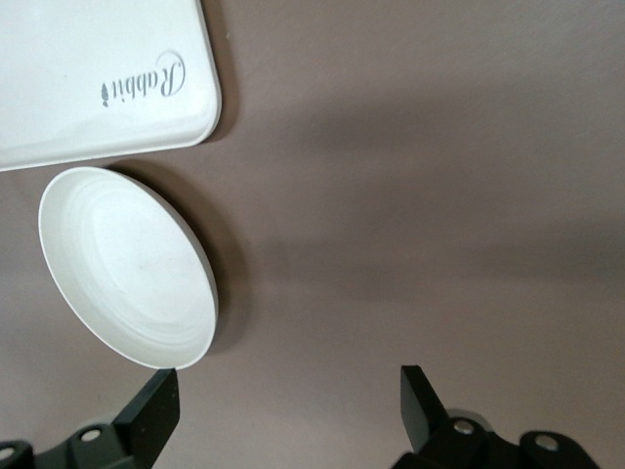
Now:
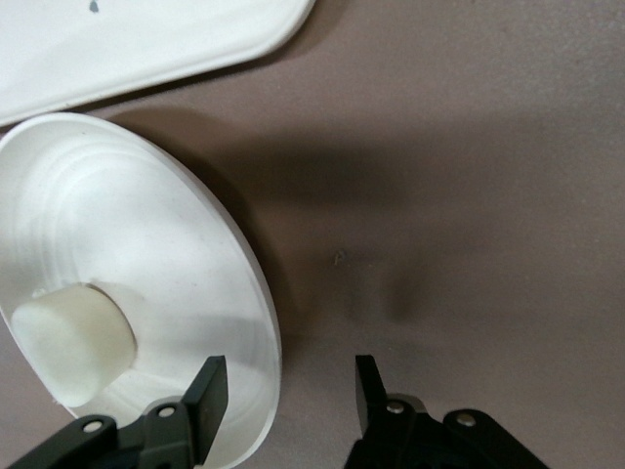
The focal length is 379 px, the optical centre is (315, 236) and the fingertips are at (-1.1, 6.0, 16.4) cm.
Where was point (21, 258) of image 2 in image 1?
[65, 255]
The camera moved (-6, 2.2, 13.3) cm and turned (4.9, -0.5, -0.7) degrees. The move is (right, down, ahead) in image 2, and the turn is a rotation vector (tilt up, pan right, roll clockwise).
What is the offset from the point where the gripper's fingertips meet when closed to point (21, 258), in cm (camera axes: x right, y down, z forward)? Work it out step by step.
In image 1: (65, 255)
Lens distortion: small
Corrected for the turn = (65, 255) rotated by (-4.9, 0.5, 0.7) degrees = (67, 284)
Disparity in x = 67 − 21 = 46 px
Pixels from centre = 67 − 315 = -248 px
Depth = (focal length × move right − pixels from centre × move ahead) ÷ disparity = (379 × (-6) − (-248) × 13.3) ÷ 46 = (-2274 − (-3298.4)) ÷ 46 = 1024.4 ÷ 46 = 22.3 cm
Right of the camera = (x − centre x) × depth ÷ focal length = (21 − 315) × 22.3 ÷ 379 = -17.3 cm
Down from the camera = (y − centre y) × depth ÷ focal length = (258 − 236) × 22.3 ÷ 379 = 1.3 cm
Offset = (right, down, depth) − fingertips = (-17.3, 1.3, 22.3) − (-1.1, 6.0, 16.4) = (-16.2, -4.7, 5.9) cm
Is that point where the fingertips would close? no
